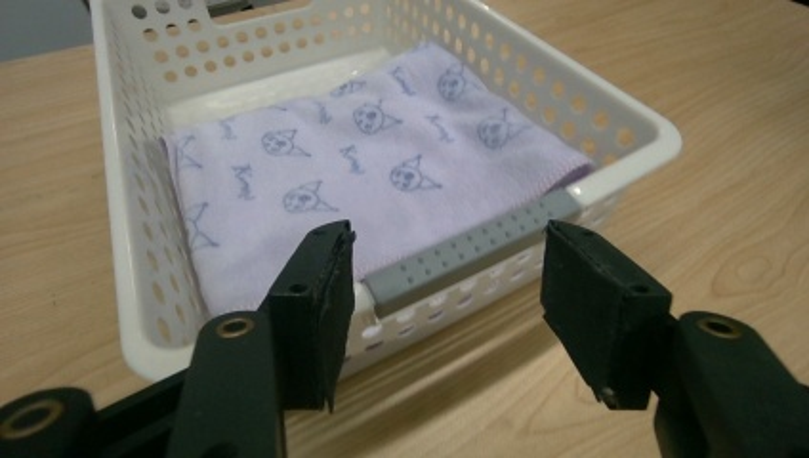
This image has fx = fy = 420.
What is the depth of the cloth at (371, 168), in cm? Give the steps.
Physical size ≈ 18.4 cm
Edge pixels: (187, 233), (522, 115)
Apparent size = √((522 − 187)² + (233 − 115)²) = 355 px
Depth = focal length × physical size ÷ apparent size = 420 × 18.4 ÷ 355 = 21.8 cm
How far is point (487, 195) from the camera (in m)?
0.21
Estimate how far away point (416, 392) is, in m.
0.18
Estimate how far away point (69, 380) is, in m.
0.19
